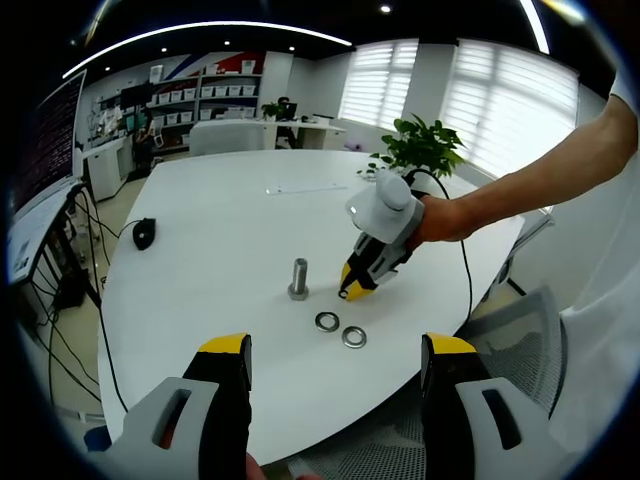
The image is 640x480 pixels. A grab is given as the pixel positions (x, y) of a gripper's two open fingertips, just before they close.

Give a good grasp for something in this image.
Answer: [[287, 277], [311, 278]]

